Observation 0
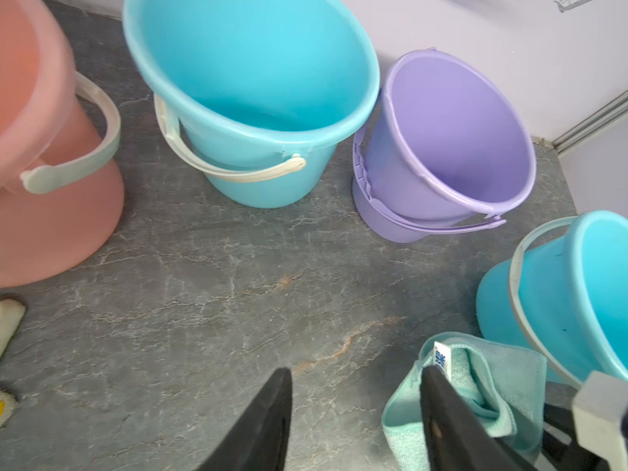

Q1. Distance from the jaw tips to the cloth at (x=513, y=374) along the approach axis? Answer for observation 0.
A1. 0.090 m more.

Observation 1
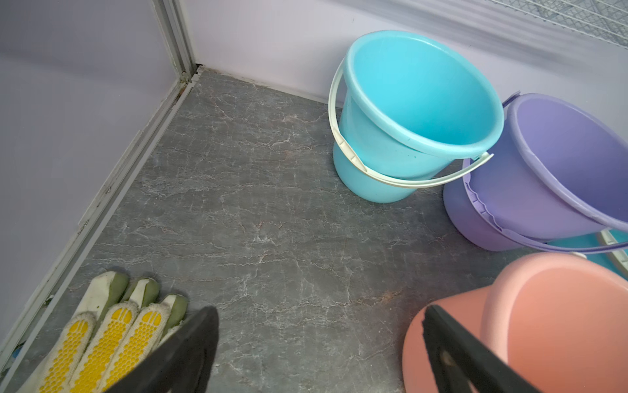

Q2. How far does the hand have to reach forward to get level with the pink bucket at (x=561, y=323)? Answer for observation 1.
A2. Approx. 0.081 m.

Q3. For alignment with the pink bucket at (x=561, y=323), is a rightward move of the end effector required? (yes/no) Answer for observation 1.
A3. yes

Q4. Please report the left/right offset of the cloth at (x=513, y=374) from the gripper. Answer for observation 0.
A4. Just about 0.141 m right.

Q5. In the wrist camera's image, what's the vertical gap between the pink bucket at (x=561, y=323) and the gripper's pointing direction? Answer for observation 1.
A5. Nudge it 0.124 m down.

